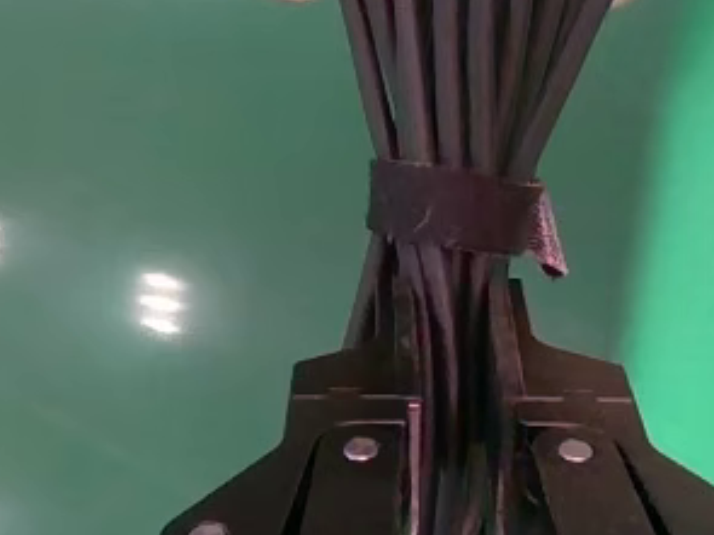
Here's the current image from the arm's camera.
Distance of the spot at (x=402, y=78) from the lens? Answer in mm. No need to be exact. Tell me briefly.
Answer:
Close to 143mm.
depth of the spot at (x=344, y=480)
Answer in mm. No need to be exact. Tell me briefly.
Answer:
Roughly 119mm.
The spot at (x=705, y=190) and the spot at (x=456, y=519): which one is nearer to the camera? Answer in a sentence.
Answer:
It's the spot at (x=456, y=519).
quick q: the spot at (x=410, y=223) under 360mm from the cam? (Y/N)
Answer:
Y
